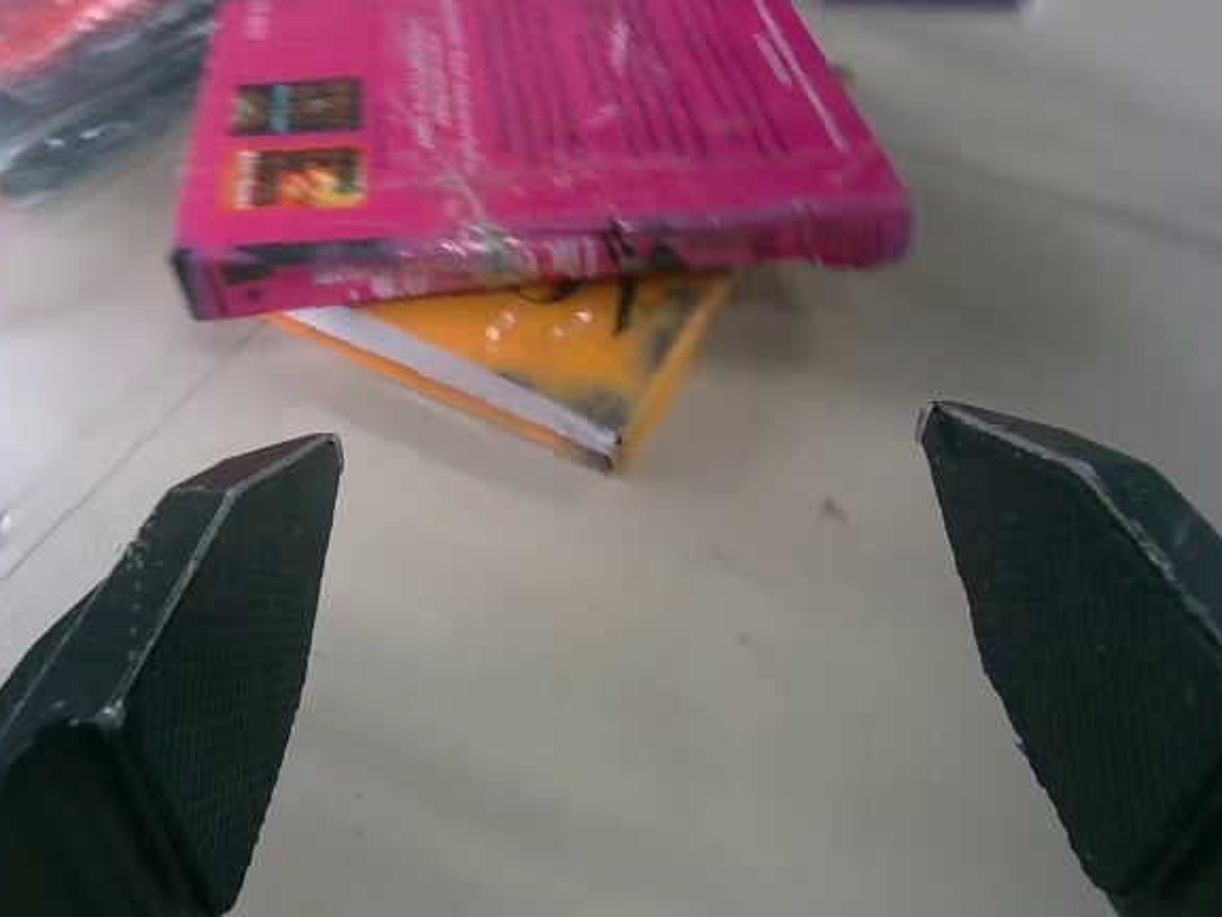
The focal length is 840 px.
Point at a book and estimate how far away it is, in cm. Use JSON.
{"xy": [592, 130], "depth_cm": 25.3}
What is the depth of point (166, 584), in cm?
6.4
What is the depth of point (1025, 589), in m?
0.080
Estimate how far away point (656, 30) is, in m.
0.293
